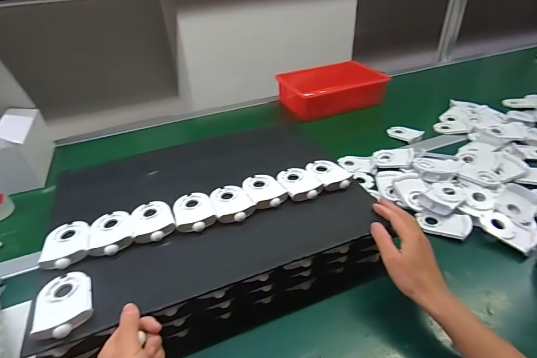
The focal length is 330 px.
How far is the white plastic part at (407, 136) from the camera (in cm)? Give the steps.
Endpoints: (386, 130), (422, 139)
Actual size ≈ 9.7 cm
Size in the image = √((422 - 386)² + (139 - 130)²) = 37 px
Depth = focal length × actual size / size in the image = 330 × 9.7 / 37 = 86.5 cm
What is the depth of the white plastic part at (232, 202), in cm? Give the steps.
Endpoints: (212, 204), (254, 204)
Actual size ≈ 6.7 cm
Size in the image = 254 - 212 = 42 px
Depth = focal length × actual size / size in the image = 330 × 6.7 / 42 = 52.6 cm
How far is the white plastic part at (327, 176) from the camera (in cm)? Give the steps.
Endpoints: (309, 163), (346, 188)
Actual size ≈ 7.7 cm
Size in the image = √((346 - 309)² + (188 - 163)²) = 45 px
Depth = focal length × actual size / size in the image = 330 × 7.7 / 45 = 56.5 cm
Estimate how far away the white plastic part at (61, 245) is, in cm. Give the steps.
Endpoints: (42, 248), (88, 248)
Actual size ≈ 6.6 cm
Size in the image = 88 - 42 = 46 px
Depth = focal length × actual size / size in the image = 330 × 6.6 / 46 = 47.3 cm
